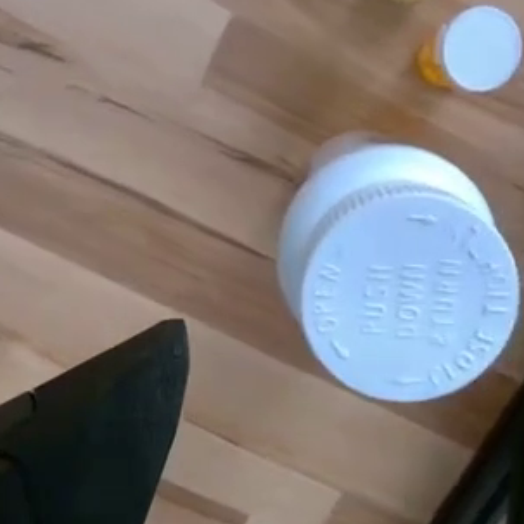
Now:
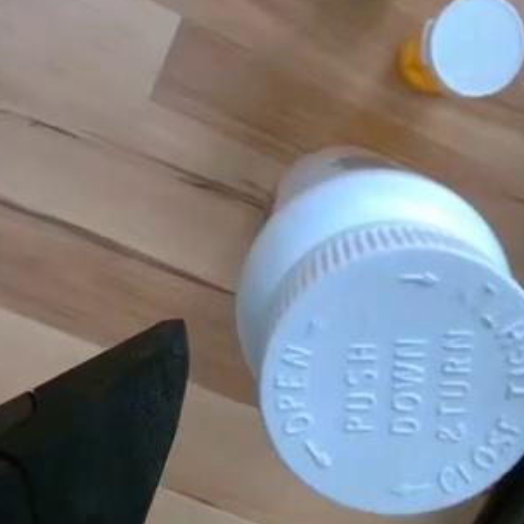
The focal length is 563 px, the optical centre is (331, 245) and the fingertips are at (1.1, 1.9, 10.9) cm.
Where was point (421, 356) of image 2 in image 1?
[421, 278]
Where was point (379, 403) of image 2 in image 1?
[388, 312]
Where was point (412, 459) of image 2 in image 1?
[410, 358]
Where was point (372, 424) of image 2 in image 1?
[382, 328]
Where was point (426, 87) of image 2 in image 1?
[438, 83]
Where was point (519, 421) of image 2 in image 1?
[493, 332]
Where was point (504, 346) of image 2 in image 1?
[483, 274]
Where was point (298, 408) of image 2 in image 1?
[327, 313]
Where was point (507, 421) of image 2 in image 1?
[483, 332]
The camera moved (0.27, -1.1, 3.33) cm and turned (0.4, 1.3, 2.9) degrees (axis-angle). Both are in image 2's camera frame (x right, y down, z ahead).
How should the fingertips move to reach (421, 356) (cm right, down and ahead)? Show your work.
Same point in image 1: (421, 278)
Lens distortion: small
Without the rotation = (421, 278) rotated by (-0.4, -1.3, -2.9) degrees = (410, 278)
Shift in y = 278 - 356 = -78 px
Pixels from centre = 278 - 245 = 33 px
Depth = (focal length × move down - pixels from centre × move ahead) / shift = (563 × (-1.1) - 33 × 3.33) / (-78) = (-619.3 - 109.89) / (-78) = -729.19 / (-78) = 9.3 cm
Right of the camera = (x - centre x) × depth / focal length = (421 - 331) × 9.3 / 563 = 1.5 cm
Down from the camera = (y - centre y) × depth / focal length = (356 - 245) × 9.3 / 563 = 1.8 cm
From the fingertips = (right, down, depth) - fingertips = (1.5, 1.8, 9.3) - (1.1, 1.9, 10.9) = (0.4, -0.1, -1.6) cm
Between the fingers? yes
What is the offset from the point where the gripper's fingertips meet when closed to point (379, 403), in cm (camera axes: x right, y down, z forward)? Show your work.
Same point in image 1: (388, 312)
Lens distortion: small
Without the rotation = (388, 312) rotated by (-0.4, -1.3, -2.9) degrees = (379, 313)
Shift in y = 313 - 403 = -90 px
Pixels from centre = 313 - 245 = 68 px
Depth = (focal length × move down - pixels from centre × move ahead) / shift = (563 × (-1.1) - 68 × 3.33) / (-90) = (-619.3 - 226.44) / (-90) = -845.74 / (-90) = 9.4 cm
Right of the camera = (x - centre x) × depth / focal length = (379 - 331) × 9.4 / 563 = 0.8 cm
Down from the camera = (y - centre y) × depth / focal length = (403 - 245) × 9.4 / 563 = 2.6 cm
From the fingertips = (right, down, depth) - fingertips = (0.8, 2.6, 9.4) - (1.1, 1.9, 10.9) = (-0.3, 0.7, -1.5) cm
Between the fingers? yes
